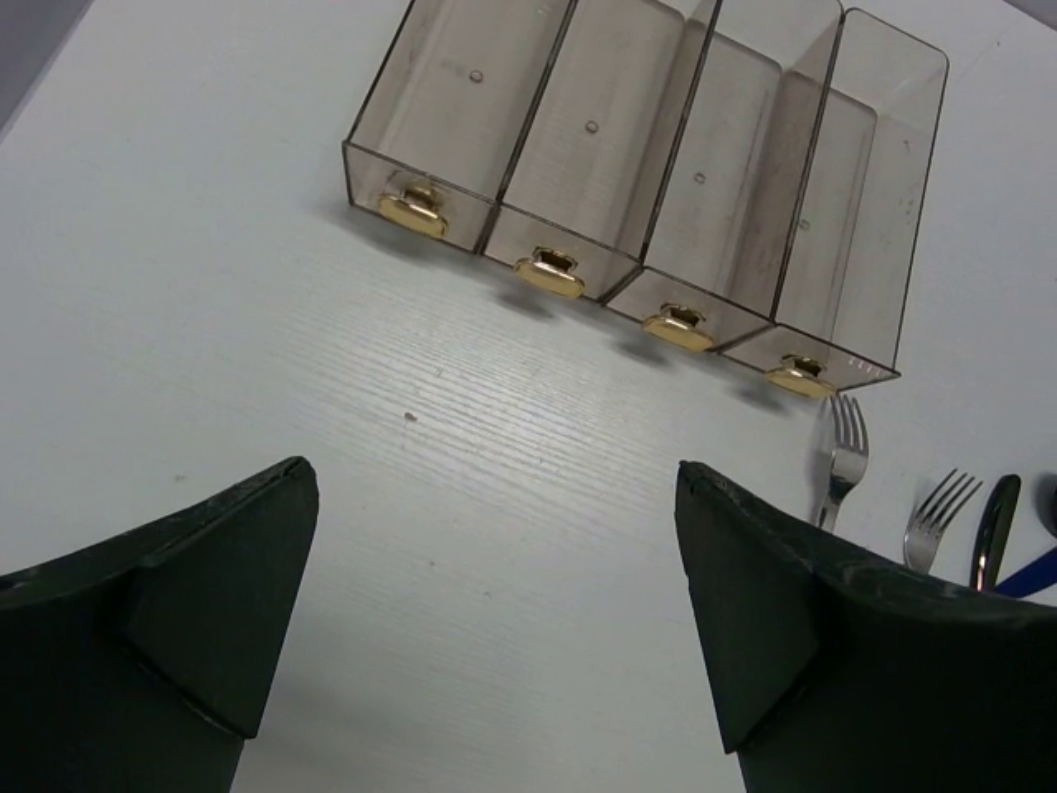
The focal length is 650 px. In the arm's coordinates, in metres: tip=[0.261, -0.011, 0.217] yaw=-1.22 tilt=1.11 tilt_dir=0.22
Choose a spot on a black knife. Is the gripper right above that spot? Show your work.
Black knife: at (996, 521)
Going straight down, the gripper lands at: (409, 513)
Gap right in the picture ≈ 0.382 m
Gap up in the picture ≈ -0.003 m
Picture right, in the arm's axes = (cos(yaw), sin(yaw)) = (cos(-1.22), sin(-1.22)) = (0.344, -0.939)
Picture up, in the arm's axes = (-sin(yaw), cos(yaw)) = (0.939, 0.344)
Move = gap right × picture right + gap up × picture up = 0.382 × (0.344, -0.939) + (-0.003) × (0.939, 0.344) = (0.129, -0.360) m
New position = tip + move = (0.261, -0.011) + (0.129, -0.360) = (0.390, -0.371) m
Distance to move = √(0.129² + (-0.360)²) = 0.382 m
Lined up (within 0.02 m)? 0.382 ≥ 0.02, so no
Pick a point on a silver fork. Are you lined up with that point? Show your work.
Silver fork: at (952, 494)
Going straight down, the gripper lands at: (409, 513)
Gap right in the picture ≈ 0.353 m
Gap up in the picture ≈ 0.015 m
Picture right, in the arm's axes = (cos(yaw), sin(yaw)) = (cos(-1.22), sin(-1.22)) = (0.344, -0.939)
Picture up, in the arm's axes = (-sin(yaw), cos(yaw)) = (0.939, 0.344)
Move = gap right × picture right + gap up × picture up = 0.353 × (0.344, -0.939) + 0.015 × (0.939, 0.344) = (0.136, -0.326) m
New position = tip + move = (0.261, -0.011) + (0.136, -0.326) = (0.397, -0.337) m
Distance to move = √(0.136² + (-0.326)²) = 0.353 m
Lined up (within 0.02 m)? 0.353 ≥ 0.02, so no
